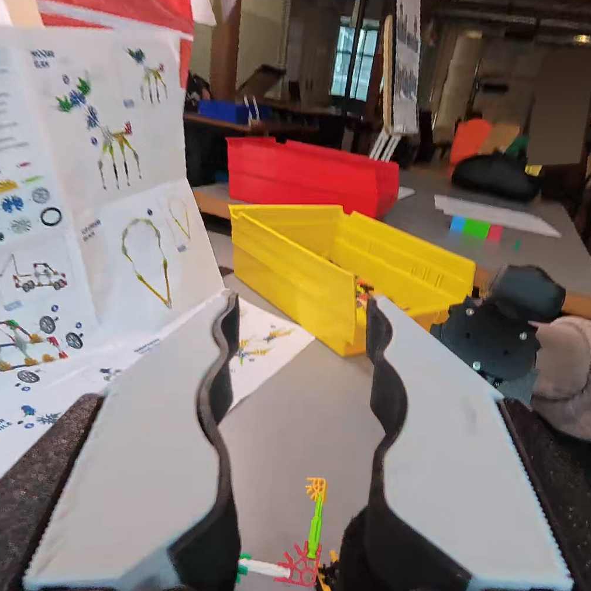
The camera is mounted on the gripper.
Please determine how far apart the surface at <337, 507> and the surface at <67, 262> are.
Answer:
Best guess: 32.4 cm.
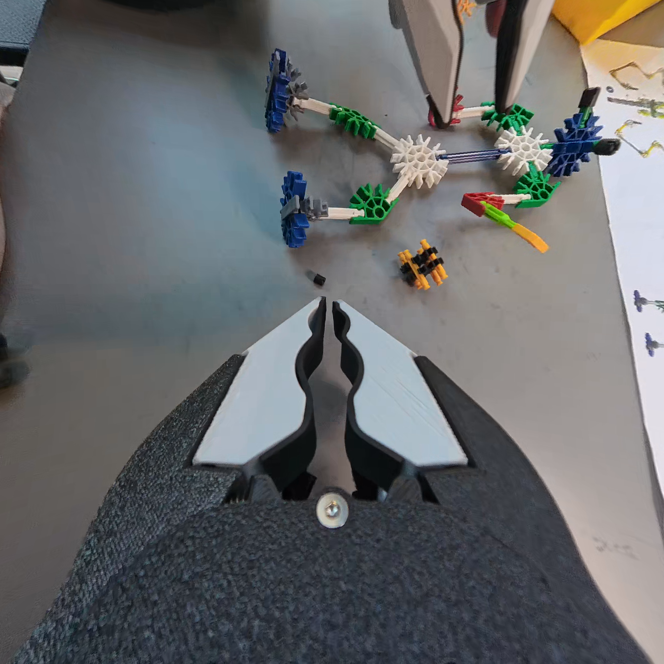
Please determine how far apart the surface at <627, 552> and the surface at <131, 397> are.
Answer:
Best guess: 28.7 cm.
